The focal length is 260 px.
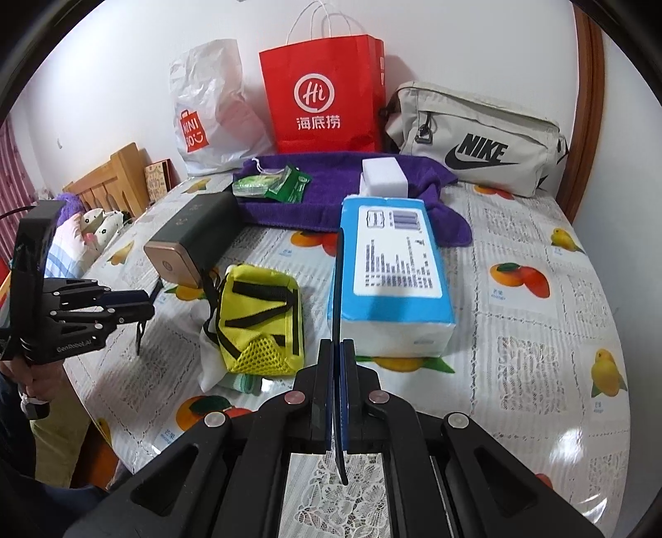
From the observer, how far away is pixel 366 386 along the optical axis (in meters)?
0.089

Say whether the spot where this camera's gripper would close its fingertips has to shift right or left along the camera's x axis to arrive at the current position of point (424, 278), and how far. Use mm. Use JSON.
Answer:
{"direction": "right", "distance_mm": 65}

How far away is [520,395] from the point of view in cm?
15.7

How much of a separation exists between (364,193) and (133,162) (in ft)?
3.271

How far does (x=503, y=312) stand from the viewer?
0.712ft

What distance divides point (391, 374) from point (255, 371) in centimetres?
10.5

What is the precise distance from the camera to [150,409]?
0.557 feet

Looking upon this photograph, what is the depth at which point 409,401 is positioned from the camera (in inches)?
6.84

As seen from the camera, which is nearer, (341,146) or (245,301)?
(245,301)

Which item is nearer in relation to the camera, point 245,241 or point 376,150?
point 245,241

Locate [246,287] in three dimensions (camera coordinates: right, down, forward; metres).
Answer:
(-0.081, 0.005, 0.221)

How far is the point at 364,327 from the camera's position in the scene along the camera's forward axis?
0.552 ft

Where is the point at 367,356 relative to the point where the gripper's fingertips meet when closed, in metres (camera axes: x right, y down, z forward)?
(0.024, 0.025, 0.072)

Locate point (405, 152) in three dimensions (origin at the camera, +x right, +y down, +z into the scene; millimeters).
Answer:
(133, -249, 435)

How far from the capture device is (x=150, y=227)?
40.2cm

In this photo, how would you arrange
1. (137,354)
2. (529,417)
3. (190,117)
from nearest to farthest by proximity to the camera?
(529,417)
(137,354)
(190,117)

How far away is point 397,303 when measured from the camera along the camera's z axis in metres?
0.169

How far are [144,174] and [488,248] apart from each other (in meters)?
1.178

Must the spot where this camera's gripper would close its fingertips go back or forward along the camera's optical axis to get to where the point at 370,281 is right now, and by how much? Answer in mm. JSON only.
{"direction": "forward", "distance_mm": 54}

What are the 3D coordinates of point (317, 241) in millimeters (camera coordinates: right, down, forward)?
(-23, -50, 313)

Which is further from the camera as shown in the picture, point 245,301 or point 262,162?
point 262,162

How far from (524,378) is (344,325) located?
0.172 m

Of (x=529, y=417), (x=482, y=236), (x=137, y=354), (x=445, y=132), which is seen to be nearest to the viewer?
(x=529, y=417)

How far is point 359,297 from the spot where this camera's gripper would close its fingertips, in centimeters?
5.4

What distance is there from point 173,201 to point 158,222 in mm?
85

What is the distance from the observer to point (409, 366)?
19.4 centimetres

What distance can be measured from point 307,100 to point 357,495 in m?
0.584
